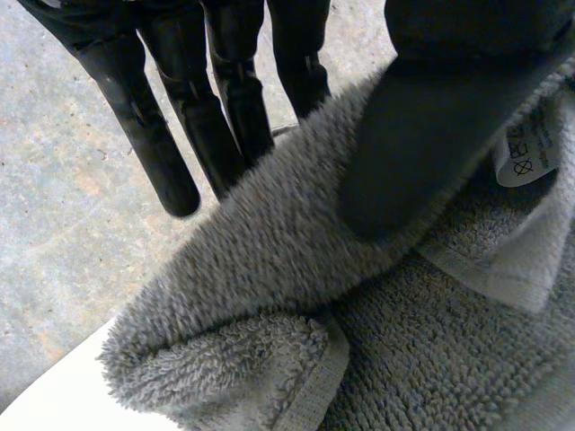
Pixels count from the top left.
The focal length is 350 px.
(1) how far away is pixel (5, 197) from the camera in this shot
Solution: roughly 40.5 cm
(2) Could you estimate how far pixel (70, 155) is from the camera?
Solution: roughly 42.1 cm
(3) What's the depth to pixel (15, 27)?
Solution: roughly 39.2 cm
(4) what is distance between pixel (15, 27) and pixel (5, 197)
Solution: roughly 19.1 cm
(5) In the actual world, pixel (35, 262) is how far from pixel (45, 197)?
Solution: roughly 7.9 cm
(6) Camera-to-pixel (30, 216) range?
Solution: roughly 41.4 cm
